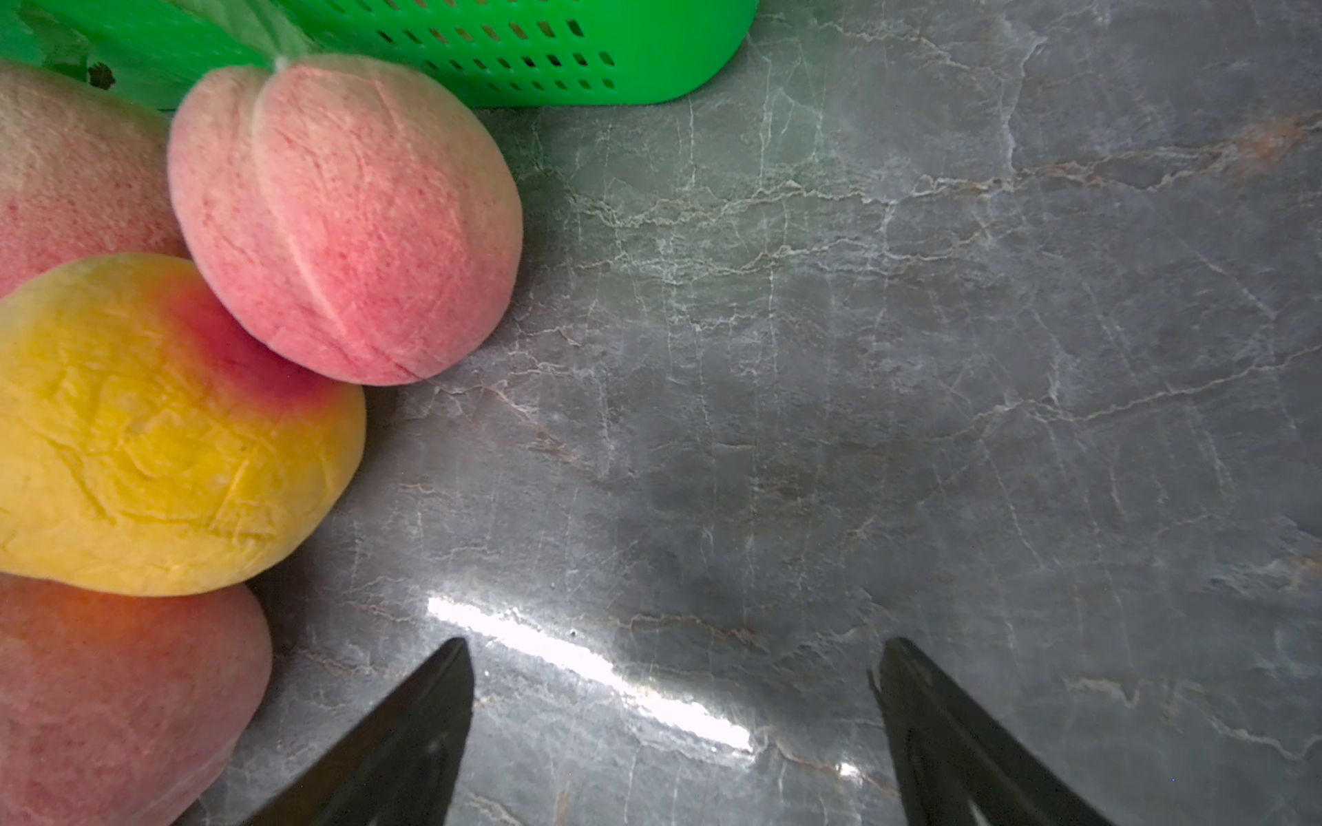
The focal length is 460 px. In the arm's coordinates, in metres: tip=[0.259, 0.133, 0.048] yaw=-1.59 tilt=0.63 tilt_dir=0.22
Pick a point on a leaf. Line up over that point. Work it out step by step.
Leaf: pixel (286, 41)
Where the gripper would land: (695, 612)
Error right in the image: about -0.081 m
Error up in the image: about 0.122 m
Image right, in the arm's axes = (cos(yaw), sin(yaw)) = (cos(-1.59), sin(-1.59)) = (-0.019, -1.000)
Image up, in the arm's axes = (-sin(yaw), cos(yaw)) = (1.000, -0.019)
Move = error right * image right + error up * image up = -0.081 * (-0.019, -1.000) + 0.122 * (1.000, -0.019) = (0.124, 0.079) m
Target = tip + move = (0.259, 0.133) + (0.124, 0.079) = (0.383, 0.212) m
Distance to move = sqrt(0.124^2 + 0.079^2) = 0.147 m
Lined up before the move (within 0.02 m)? 0.147 >= 0.02, so no
